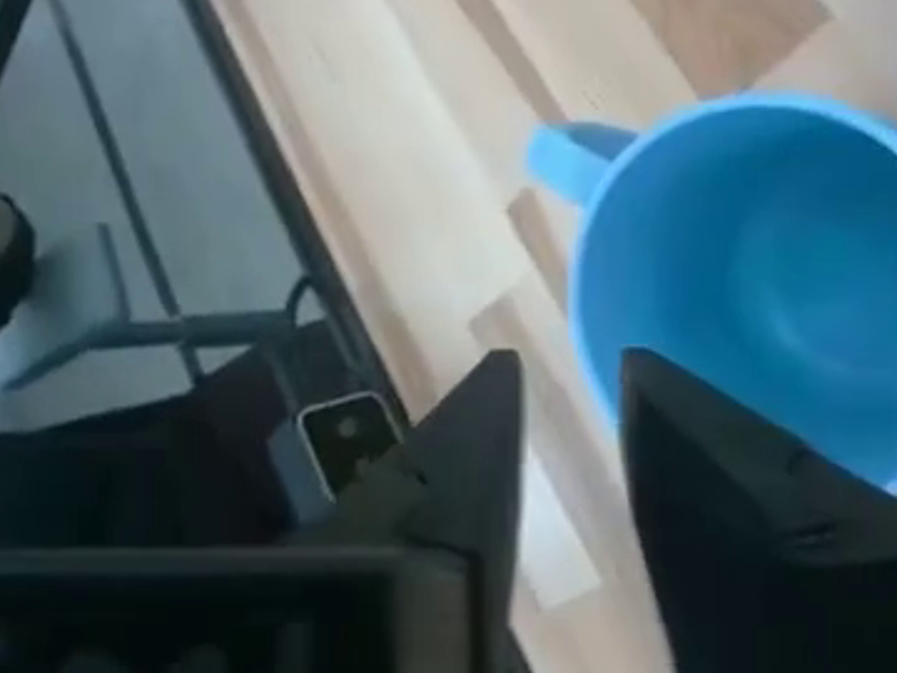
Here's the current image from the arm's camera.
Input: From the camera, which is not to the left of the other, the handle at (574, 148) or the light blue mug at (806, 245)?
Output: the light blue mug
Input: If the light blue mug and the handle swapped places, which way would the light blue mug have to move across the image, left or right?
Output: left
